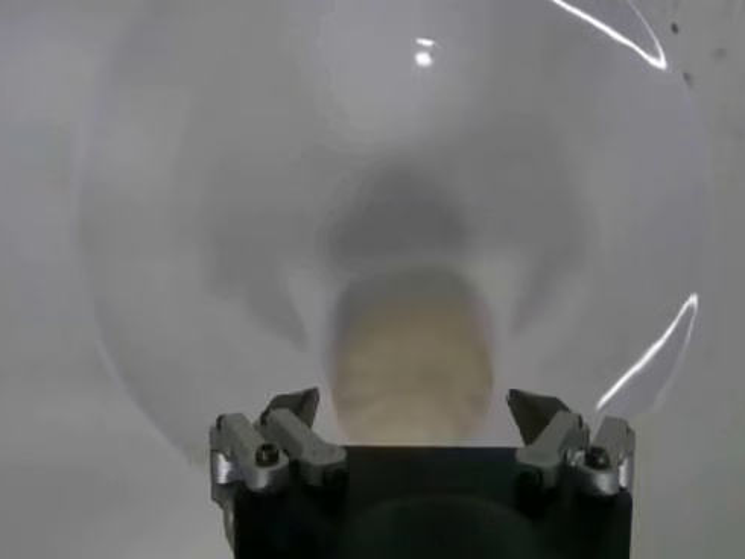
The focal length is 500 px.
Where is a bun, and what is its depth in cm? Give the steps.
Location: (409, 365)
Edge pixels: (332, 354), (491, 354)
Apparent span = 491 - 332 = 159 px
True span: about 8.5 cm
Distance = focal length * true span / apparent span = 500 * 8.5 / 159 = 26.7 cm
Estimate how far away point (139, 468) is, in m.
0.254
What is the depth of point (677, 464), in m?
0.281
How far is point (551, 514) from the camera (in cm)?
13.4
